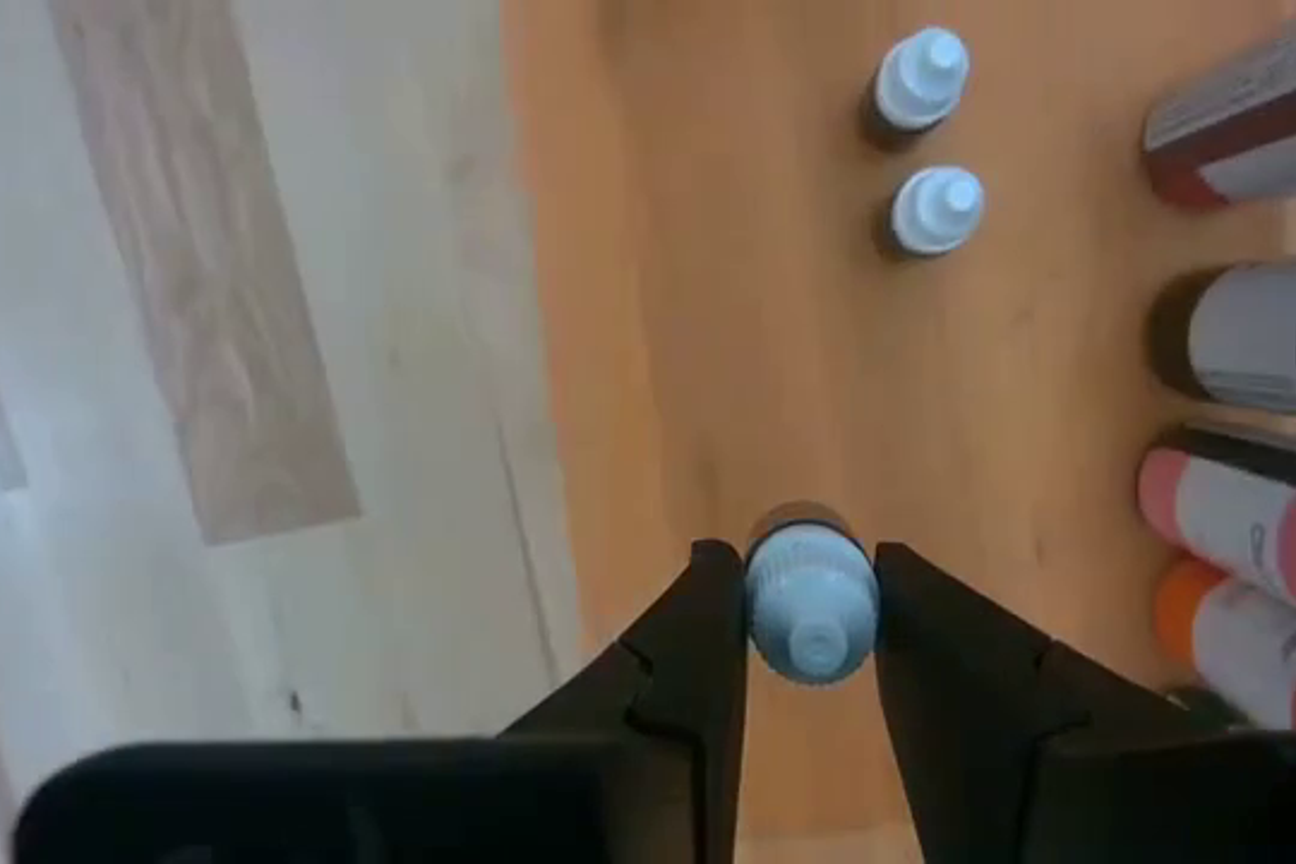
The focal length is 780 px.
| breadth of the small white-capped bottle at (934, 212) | 2 centimetres |
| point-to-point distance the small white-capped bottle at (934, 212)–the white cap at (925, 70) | 3 centimetres |
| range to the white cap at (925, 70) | 15 centimetres |
